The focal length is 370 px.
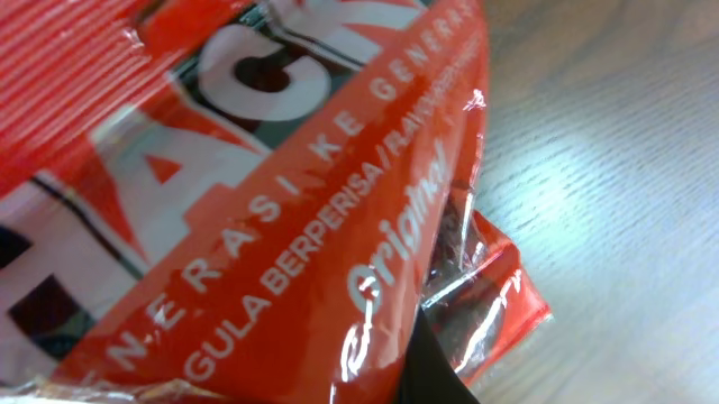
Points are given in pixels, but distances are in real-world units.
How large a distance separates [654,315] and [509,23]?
222mm

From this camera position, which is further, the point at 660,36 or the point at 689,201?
the point at 689,201

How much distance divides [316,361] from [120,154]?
0.206ft

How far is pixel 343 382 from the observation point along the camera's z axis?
6.1cm

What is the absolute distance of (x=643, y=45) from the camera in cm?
15.1

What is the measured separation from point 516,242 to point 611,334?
120 millimetres

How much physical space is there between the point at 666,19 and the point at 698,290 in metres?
0.195

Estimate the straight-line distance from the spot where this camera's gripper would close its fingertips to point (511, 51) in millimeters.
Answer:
105

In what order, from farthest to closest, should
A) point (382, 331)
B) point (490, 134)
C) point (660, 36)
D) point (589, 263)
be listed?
point (589, 263) → point (660, 36) → point (490, 134) → point (382, 331)

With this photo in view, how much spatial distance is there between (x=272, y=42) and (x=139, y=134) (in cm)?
3.8

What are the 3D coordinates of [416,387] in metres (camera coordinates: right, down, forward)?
(0.010, 0.031, 0.061)

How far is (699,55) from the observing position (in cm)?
17.0

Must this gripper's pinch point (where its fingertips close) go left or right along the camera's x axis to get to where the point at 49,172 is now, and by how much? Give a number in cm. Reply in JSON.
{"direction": "left", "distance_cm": 6.8}

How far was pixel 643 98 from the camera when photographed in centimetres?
16.1

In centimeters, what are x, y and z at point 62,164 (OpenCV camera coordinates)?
(-6.6, -0.8, 8.1)

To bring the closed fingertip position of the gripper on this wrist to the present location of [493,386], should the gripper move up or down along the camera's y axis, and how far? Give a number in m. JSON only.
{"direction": "down", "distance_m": 0.056}

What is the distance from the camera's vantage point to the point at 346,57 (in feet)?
0.284

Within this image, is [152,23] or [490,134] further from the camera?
[490,134]

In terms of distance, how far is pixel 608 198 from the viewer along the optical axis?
6.78 inches

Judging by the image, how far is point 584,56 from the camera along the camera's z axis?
0.138 m

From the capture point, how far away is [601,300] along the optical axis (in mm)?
196

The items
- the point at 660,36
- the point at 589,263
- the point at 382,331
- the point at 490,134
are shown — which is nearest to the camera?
the point at 382,331

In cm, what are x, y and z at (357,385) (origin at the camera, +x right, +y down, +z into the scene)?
(0.0, 3.1, 6.0)

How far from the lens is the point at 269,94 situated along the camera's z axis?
0.270 feet

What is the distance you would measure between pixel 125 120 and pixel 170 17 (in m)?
0.026

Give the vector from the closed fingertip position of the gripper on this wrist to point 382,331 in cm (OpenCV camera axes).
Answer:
(0.5, -1.0, -2.5)

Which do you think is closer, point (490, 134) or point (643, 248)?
point (490, 134)
